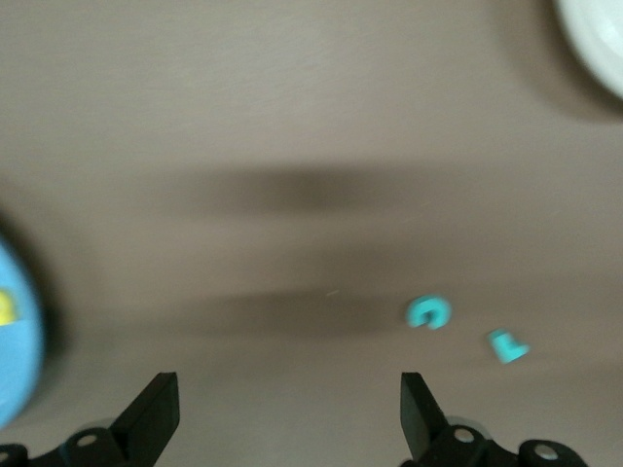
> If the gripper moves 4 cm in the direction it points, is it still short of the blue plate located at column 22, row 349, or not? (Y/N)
Y
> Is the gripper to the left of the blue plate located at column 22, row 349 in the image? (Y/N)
N
